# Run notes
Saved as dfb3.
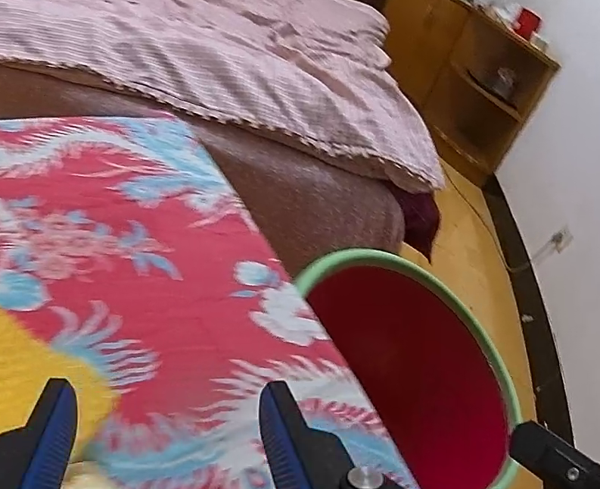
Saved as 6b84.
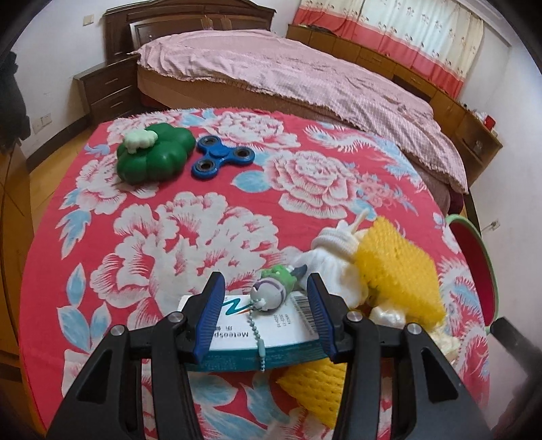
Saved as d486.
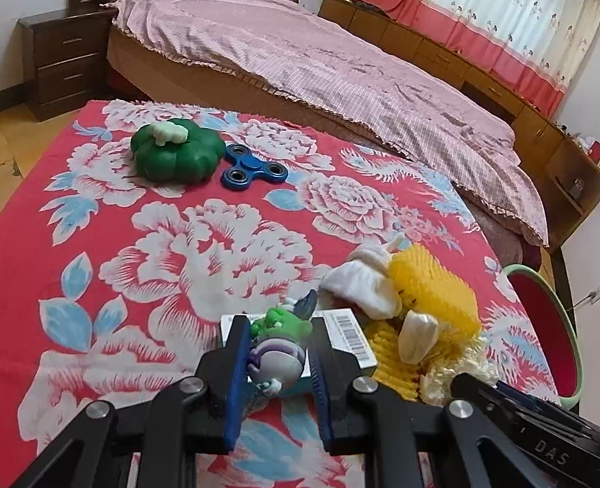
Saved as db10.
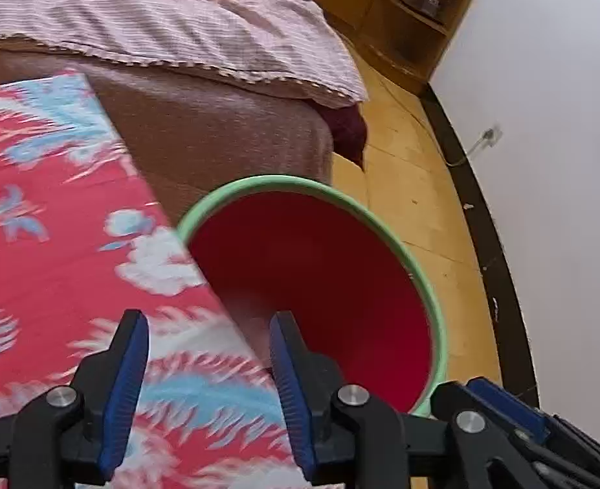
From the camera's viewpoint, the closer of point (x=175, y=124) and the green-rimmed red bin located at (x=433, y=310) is the green-rimmed red bin located at (x=433, y=310).
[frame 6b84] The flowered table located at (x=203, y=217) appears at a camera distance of 17.5 cm.
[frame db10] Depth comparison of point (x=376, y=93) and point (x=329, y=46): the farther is point (x=376, y=93).
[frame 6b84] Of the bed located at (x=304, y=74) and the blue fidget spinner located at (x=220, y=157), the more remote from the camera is the bed.
